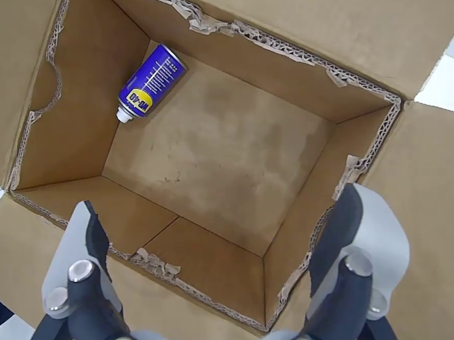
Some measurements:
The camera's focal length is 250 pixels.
### need distance the box at column 308, row 26 to the blue spray can at column 161, row 70
Answer in m. No need to be exact. Answer in a sentence.
The real-world distance between the box at column 308, row 26 and the blue spray can at column 161, row 70 is approximately 0.21 m.

### So which is further, the blue spray can at column 161, row 70 or the box at column 308, row 26? Answer in a sentence.
Of the blue spray can at column 161, row 70 and the box at column 308, row 26, the one farther from the camera is the blue spray can.

### Work out how long the blue spray can at column 161, row 70 is. Answer in m. No need to be exact. Answer in a sentence.
The longest measurement of the blue spray can at column 161, row 70 is around 0.12 m.

